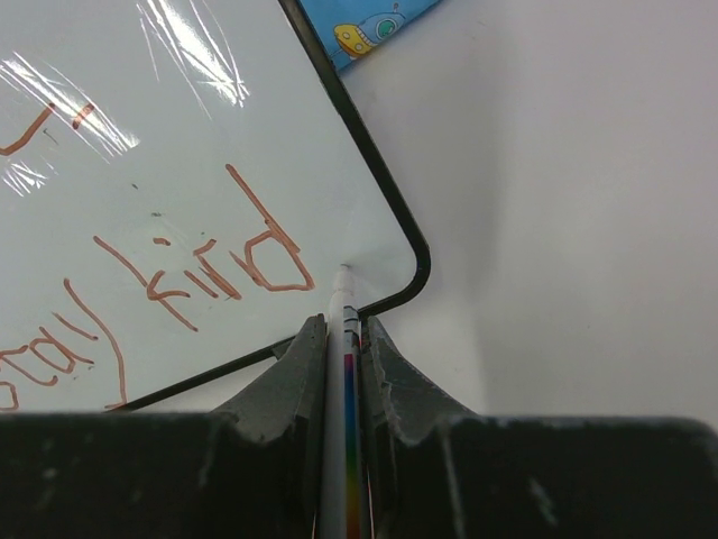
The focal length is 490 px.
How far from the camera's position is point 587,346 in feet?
0.657

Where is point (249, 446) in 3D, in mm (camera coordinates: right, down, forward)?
(-10, 16, 42)

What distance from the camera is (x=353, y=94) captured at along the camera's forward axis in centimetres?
30.6

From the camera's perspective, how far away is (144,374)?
0.786 feet

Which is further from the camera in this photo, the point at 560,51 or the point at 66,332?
the point at 560,51

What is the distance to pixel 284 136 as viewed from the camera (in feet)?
0.564

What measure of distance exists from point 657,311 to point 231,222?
0.570ft

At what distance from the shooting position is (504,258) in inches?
8.99

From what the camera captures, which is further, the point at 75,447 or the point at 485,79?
the point at 485,79

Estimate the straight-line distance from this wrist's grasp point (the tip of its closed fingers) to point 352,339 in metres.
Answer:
0.022

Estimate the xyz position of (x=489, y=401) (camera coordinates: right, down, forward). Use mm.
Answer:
(56, 56, 207)

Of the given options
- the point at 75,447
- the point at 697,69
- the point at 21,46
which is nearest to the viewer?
the point at 75,447

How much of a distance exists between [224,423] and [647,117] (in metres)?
0.250

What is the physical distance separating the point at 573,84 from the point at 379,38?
0.413 feet

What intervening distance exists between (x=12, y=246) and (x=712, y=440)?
24.7 cm

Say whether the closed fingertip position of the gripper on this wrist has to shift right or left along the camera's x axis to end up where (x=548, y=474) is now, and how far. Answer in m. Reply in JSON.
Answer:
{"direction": "right", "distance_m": 0.017}

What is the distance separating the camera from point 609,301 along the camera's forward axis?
0.667ft

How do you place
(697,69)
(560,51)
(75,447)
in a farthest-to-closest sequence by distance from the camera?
1. (560,51)
2. (697,69)
3. (75,447)

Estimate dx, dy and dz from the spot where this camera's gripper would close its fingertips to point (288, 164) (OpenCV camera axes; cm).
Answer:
(-2.1, -5.6, 2.8)

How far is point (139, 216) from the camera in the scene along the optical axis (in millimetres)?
194

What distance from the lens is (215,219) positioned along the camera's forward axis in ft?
0.628

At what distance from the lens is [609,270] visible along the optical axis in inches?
8.18

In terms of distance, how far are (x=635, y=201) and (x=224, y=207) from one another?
176 mm

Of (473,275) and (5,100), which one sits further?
(473,275)

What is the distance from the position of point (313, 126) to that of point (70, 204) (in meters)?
0.107

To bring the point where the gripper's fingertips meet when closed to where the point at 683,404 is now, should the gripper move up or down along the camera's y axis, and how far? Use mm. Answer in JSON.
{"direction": "down", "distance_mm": 33}

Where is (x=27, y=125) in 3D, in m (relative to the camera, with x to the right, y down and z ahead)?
(-0.124, -0.054, 0.177)
